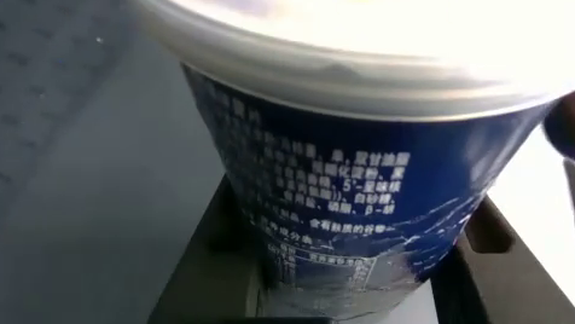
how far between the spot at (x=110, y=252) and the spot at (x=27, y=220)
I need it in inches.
About 2.2 inches
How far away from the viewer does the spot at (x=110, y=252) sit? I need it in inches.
About 9.1 inches
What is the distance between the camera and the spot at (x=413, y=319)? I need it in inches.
About 8.5 inches
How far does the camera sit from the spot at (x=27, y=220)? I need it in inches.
About 9.5 inches
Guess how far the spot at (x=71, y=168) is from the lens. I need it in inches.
About 10.3 inches
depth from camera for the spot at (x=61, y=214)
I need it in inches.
About 9.5 inches
